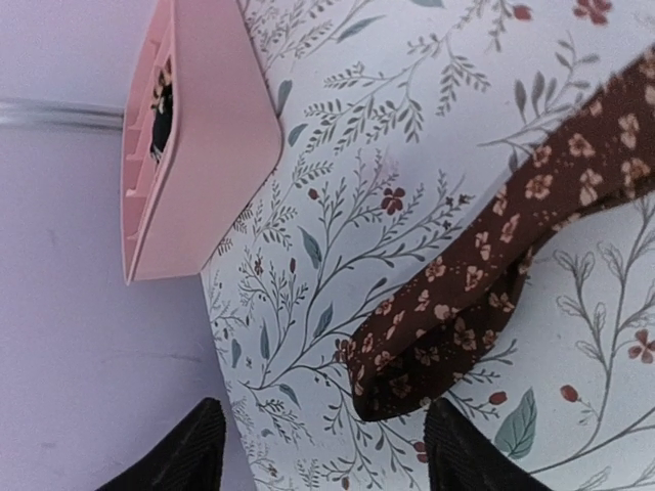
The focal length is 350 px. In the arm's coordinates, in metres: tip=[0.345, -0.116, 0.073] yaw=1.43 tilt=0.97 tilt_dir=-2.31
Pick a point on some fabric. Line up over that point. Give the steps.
Fabric: pixel (405, 329)
Going straight down, the gripper lands at: (447, 365)
Offset right in the picture ≈ -0.004 m
Offset up in the picture ≈ 0.020 m
Picture right, in the arm's axes = (cos(yaw), sin(yaw)) = (cos(1.43), sin(1.43)) = (0.140, 0.990)
Picture up, in the arm's axes = (-sin(yaw), cos(yaw)) = (-0.990, 0.140)
Move = offset right × picture right + offset up × picture up = -0.004 × (0.140, 0.990) + 0.020 × (-0.990, 0.140) = (-0.020, -0.001) m
Goal = tip + move = (0.345, -0.116) + (-0.020, -0.001) = (0.325, -0.117) m
Length of the move = √((-0.020)² + (-0.001)²) = 0.02002 m
Lined up before moving (within 0.02 m)? 0.02002 ≥ 0.02, so no
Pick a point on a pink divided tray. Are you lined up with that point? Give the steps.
Pink divided tray: pixel (180, 204)
Going straight down, the gripper lands at: (447, 365)
Offset right in the picture ≈ -0.173 m
Offset up in the picture ≈ 0.085 m
Picture right, in the arm's axes = (cos(yaw), sin(yaw)) = (cos(1.43), sin(1.43)) = (0.140, 0.990)
Picture up, in the arm's axes = (-sin(yaw), cos(yaw)) = (-0.990, 0.140)
Move = offset right × picture right + offset up × picture up = -0.173 × (0.140, 0.990) + 0.085 × (-0.990, 0.140) = (-0.108, -0.159) m
Goal = tip + move = (0.345, -0.116) + (-0.108, -0.159) = (0.237, -0.275) m
Length of the move = √((-0.108)² + (-0.159)²) = 0.192 m
Lined up (within 0.02 m)? 0.192 ≥ 0.02, so no
